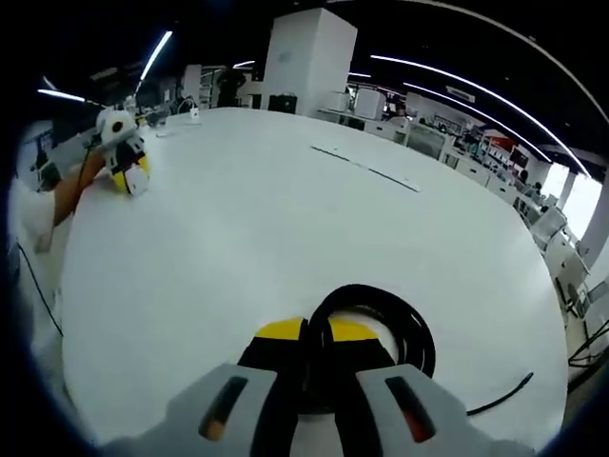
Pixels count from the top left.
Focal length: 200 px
For the spot at (204, 357) versus the spot at (254, 163), closer to the camera is the spot at (204, 357).
The camera sees the spot at (172, 307) at a depth of 11.4 cm.
The picture puts the spot at (286, 317) at a depth of 13.0 cm.
From the look of it, the spot at (452, 110) is 409.1 cm from the camera.
The distance from the camera to the spot at (144, 195) is 22.0 cm.
